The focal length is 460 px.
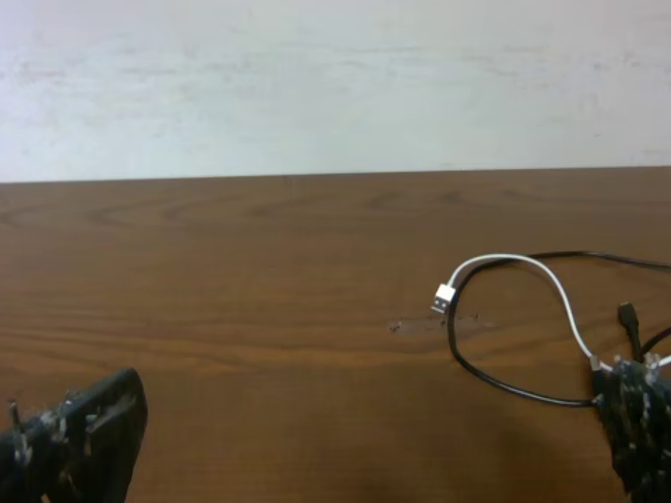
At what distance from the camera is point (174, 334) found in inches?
14.46

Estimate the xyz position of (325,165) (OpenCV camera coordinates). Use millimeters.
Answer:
(-13, -115, 609)

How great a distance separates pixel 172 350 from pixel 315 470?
0.153 meters

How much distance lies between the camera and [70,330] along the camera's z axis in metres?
0.380

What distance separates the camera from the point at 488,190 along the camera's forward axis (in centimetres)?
54.7

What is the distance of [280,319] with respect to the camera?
0.374 meters

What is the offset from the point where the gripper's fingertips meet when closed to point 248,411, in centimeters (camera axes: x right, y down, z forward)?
(-6.2, 6.9, 20.4)

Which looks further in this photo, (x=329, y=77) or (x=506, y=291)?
(x=329, y=77)

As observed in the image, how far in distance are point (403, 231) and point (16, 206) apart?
48.7cm

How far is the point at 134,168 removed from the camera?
634 millimetres

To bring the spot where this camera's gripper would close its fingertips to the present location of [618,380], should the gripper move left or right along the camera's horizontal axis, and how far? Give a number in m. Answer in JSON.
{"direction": "right", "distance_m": 0.050}

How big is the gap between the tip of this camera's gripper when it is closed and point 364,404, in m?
0.212

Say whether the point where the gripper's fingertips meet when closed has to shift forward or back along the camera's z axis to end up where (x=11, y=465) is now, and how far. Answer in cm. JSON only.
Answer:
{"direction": "back", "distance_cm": 3.0}

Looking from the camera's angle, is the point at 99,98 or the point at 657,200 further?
the point at 99,98

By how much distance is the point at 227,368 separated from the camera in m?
0.332

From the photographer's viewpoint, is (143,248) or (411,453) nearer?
(411,453)

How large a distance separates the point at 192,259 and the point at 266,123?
8.60 inches

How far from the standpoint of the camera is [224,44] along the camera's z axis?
1.770 ft

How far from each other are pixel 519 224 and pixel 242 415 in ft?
1.116

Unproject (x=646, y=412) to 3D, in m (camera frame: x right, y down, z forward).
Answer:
(0.055, 0.029, 0.077)

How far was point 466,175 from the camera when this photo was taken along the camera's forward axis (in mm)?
587

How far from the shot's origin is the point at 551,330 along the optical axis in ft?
1.112

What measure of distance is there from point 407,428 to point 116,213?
44.0 centimetres

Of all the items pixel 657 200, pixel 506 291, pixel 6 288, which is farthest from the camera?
pixel 657 200

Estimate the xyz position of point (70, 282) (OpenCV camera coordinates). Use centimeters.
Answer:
(-24.6, 2.9, 43.9)

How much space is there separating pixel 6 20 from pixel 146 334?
0.443m

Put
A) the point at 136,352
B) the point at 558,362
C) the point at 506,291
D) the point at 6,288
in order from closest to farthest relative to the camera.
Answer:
the point at 558,362 < the point at 136,352 < the point at 506,291 < the point at 6,288
